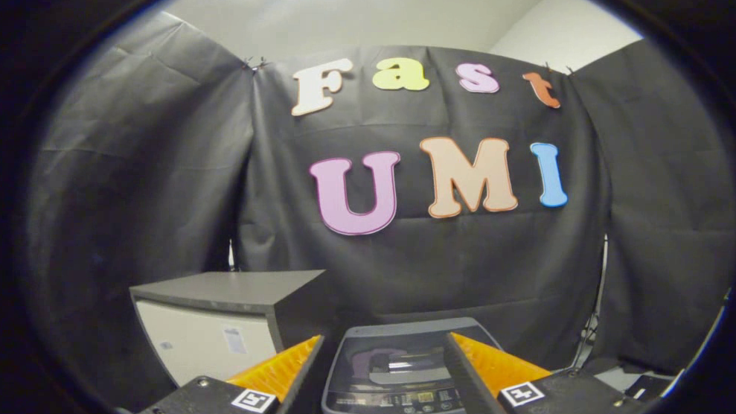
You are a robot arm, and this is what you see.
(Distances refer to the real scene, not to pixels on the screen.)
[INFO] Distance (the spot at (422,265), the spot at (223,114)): 39.8 in.
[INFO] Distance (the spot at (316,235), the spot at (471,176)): 20.9 in.
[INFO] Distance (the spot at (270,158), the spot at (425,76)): 27.1 in.
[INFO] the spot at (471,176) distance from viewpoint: 28.3 in.
